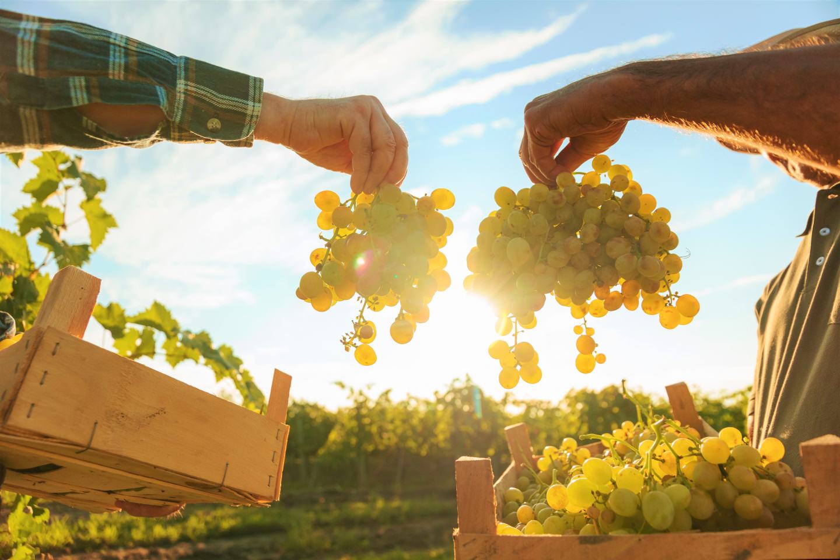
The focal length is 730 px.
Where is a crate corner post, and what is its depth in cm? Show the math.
Location: (279, 416)
Edges: (277, 500), (279, 370)
Apparent span = √((279 − 277)² + (500 − 370)²) = 130 px
True span ≈ 13.1 cm
Depth = focal length × true span ÷ apparent span = 730 × 13.1 ÷ 130 = 73.6 cm
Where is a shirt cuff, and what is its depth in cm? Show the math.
Location: (213, 104)
Edges: (167, 100), (259, 112)
Apparent span = √((259 − 167)² + (112 − 100)²) = 93 px
True span ≈ 10.2 cm
Depth = focal length × true span ÷ apparent span = 730 × 10.2 ÷ 93 = 80.1 cm
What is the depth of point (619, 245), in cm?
67.9
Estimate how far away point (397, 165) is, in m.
0.772
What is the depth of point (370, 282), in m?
0.662
